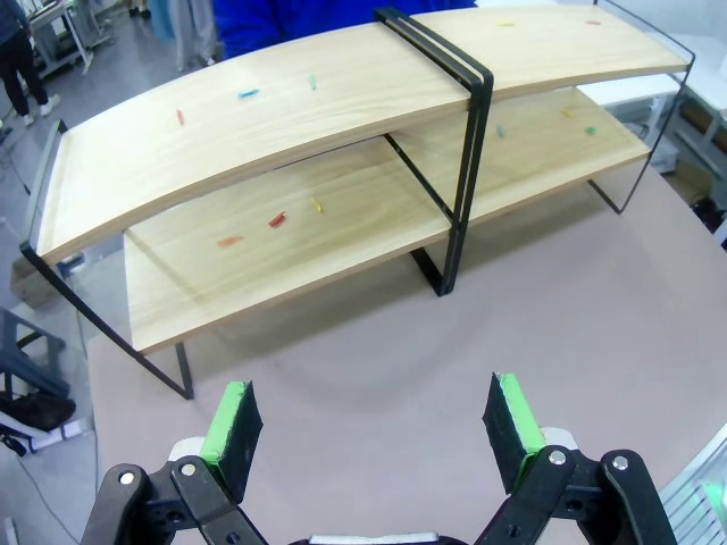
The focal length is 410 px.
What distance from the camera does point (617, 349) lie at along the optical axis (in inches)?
21.59

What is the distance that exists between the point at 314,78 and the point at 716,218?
2.24m

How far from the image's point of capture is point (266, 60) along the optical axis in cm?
38.8

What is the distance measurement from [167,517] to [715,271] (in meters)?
0.91

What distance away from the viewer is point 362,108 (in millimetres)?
326

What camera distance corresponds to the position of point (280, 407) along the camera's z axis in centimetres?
53.8

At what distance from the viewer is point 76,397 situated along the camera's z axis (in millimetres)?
1371

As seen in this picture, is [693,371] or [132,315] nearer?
[132,315]

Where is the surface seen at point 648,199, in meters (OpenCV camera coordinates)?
(0.591, -0.165, 0.703)

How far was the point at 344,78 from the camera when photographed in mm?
354

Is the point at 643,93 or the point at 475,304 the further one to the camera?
the point at 643,93

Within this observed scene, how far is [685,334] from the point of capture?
1.795ft

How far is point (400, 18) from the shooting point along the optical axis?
406 millimetres

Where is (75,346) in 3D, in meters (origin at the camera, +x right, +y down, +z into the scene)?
(-1.275, 0.302, 1.498)

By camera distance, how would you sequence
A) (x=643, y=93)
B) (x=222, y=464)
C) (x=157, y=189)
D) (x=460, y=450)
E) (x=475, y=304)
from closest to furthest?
(x=222, y=464), (x=157, y=189), (x=460, y=450), (x=475, y=304), (x=643, y=93)

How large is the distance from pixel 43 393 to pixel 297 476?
1454mm

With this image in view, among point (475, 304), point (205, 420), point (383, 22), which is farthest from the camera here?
point (475, 304)

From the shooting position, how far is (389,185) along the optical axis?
1.726 feet

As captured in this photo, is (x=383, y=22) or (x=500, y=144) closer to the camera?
(x=383, y=22)

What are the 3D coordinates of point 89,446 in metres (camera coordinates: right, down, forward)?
(-1.068, 0.655, 1.260)

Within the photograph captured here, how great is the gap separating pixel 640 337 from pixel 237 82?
665 millimetres

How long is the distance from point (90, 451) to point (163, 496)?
166.2cm

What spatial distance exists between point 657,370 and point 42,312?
91.07 inches
